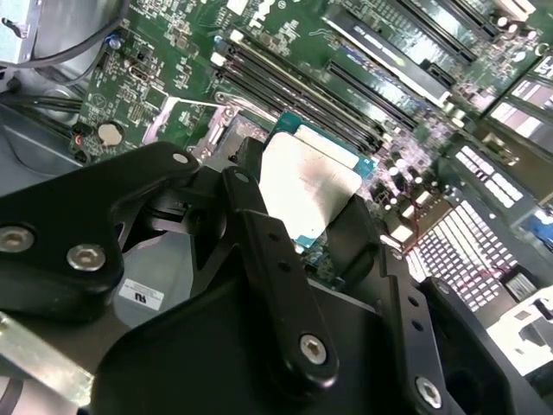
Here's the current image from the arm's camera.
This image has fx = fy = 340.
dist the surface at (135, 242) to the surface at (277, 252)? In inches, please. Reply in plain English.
A straight line from the surface at (135, 242) to the surface at (277, 252) would be 1.7 in long.
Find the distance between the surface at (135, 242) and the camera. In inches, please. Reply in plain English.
The surface at (135, 242) sits 3.9 in from the camera.
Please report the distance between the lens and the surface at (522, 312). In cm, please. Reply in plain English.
Seen from the camera, the surface at (522, 312) lies at a depth of 19.3 cm.
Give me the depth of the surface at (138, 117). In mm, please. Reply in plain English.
The depth of the surface at (138, 117) is 292 mm.
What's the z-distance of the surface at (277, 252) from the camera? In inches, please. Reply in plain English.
Along the camera's viewing axis, the surface at (277, 252) is 3.3 in out.
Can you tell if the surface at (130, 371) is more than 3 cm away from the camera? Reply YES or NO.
YES
